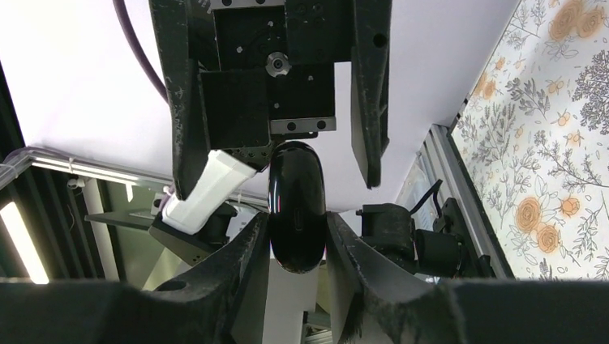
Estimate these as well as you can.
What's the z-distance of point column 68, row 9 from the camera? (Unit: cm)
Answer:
63.1 cm
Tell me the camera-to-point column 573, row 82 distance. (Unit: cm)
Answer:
35.8 cm
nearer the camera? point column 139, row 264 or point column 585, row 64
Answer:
point column 585, row 64
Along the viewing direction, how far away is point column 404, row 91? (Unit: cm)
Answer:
68.4 cm
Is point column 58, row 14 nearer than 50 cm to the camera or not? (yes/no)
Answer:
no
